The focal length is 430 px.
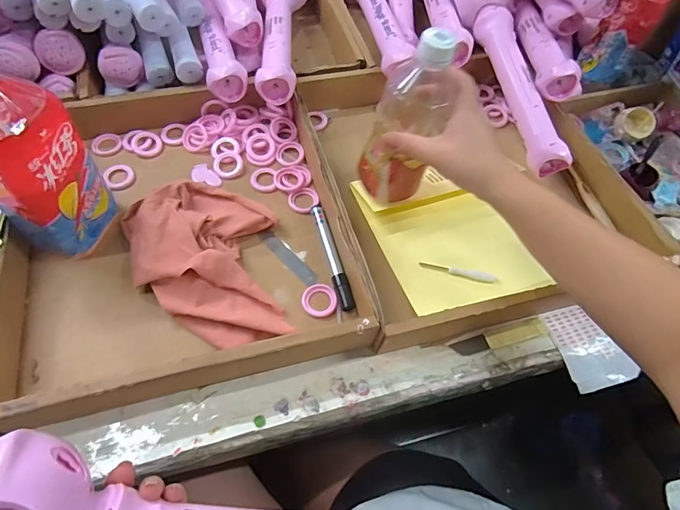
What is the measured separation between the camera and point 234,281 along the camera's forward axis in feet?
1.437

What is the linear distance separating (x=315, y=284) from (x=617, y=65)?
1.685 ft

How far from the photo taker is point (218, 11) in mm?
592

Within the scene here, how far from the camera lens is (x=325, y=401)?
41.3 centimetres

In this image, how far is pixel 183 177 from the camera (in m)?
0.535

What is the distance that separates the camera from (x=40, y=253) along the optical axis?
465 mm

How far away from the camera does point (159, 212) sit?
449mm

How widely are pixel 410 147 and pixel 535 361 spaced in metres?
0.256

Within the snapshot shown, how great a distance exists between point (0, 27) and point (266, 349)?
533mm

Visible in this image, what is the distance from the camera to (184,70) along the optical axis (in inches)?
21.13

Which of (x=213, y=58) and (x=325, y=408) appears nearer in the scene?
(x=325, y=408)

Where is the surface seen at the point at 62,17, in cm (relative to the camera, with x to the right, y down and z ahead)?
(-33.2, -28.3, 50.1)

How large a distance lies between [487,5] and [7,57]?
2.046ft

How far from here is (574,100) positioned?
0.613 meters

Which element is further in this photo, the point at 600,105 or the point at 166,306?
the point at 600,105

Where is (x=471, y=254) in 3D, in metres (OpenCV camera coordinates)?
(0.150, 0.000, 0.505)

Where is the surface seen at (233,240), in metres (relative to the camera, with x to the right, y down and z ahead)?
(-0.122, -0.016, 0.484)

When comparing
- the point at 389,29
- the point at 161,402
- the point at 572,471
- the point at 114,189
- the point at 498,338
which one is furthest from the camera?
the point at 572,471

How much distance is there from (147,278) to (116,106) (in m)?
0.263

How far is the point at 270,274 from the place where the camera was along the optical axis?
474 millimetres

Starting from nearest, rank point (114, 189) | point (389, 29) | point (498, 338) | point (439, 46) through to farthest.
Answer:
1. point (439, 46)
2. point (498, 338)
3. point (114, 189)
4. point (389, 29)

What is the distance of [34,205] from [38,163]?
4.5 cm

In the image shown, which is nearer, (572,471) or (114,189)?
(114,189)
